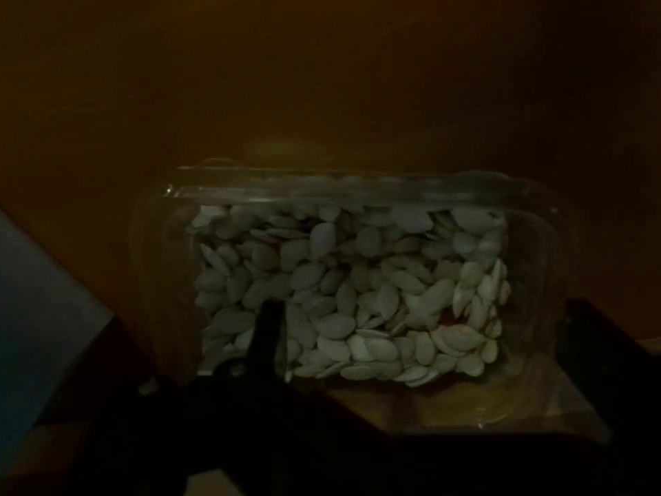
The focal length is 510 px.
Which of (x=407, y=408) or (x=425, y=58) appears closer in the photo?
(x=425, y=58)

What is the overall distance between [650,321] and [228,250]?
0.23m

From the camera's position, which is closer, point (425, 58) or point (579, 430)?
point (425, 58)

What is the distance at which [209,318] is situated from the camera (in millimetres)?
261

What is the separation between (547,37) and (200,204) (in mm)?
170

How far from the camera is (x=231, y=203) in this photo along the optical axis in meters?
0.23

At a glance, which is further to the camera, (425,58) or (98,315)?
(98,315)

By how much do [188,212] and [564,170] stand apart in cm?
18.1

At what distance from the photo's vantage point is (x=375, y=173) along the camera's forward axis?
0.835 feet

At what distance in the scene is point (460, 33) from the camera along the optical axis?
0.22 m

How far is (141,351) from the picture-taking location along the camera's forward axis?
0.33 metres

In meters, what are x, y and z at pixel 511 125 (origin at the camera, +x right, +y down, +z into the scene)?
(0.085, -0.057, 0.237)

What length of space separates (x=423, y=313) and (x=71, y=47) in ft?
0.69

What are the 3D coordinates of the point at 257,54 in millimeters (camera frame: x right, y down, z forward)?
(-34, -89, 233)

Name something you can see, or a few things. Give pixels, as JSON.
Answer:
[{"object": "tub", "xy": [536, 235]}]

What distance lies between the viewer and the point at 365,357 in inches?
10.16

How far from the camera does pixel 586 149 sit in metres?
0.24

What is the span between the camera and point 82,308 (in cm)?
29.6
